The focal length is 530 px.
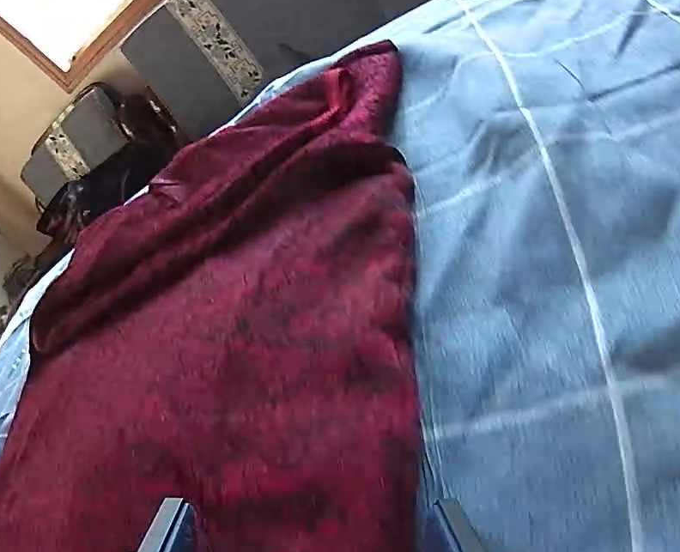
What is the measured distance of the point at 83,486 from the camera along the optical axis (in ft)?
0.792

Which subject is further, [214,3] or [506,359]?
[214,3]

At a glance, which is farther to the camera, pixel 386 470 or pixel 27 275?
pixel 27 275

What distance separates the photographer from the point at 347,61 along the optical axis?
1.325ft

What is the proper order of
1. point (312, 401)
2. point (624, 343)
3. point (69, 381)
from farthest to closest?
point (69, 381) > point (312, 401) > point (624, 343)

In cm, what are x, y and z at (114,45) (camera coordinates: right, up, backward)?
(-73.5, 81.8, -156.3)

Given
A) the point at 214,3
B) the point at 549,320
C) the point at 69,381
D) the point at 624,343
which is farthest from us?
the point at 214,3

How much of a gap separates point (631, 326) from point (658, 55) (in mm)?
179

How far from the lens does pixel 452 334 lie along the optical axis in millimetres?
188

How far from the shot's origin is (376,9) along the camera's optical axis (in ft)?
3.880

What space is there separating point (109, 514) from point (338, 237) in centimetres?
17.4

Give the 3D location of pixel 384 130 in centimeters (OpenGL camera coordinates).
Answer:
(2.8, 9.1, -31.9)

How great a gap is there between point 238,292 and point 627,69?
0.243m

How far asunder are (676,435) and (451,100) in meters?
0.255

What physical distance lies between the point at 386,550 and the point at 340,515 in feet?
0.069

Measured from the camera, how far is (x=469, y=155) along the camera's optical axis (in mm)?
263

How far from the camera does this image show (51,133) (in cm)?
165.8

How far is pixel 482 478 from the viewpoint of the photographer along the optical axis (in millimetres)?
143

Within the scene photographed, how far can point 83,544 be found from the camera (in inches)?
8.36

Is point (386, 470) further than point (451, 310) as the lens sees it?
No

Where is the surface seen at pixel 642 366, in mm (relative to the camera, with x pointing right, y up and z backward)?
(89, -22, -135)

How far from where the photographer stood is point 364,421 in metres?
0.173

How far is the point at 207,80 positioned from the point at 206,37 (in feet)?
0.437
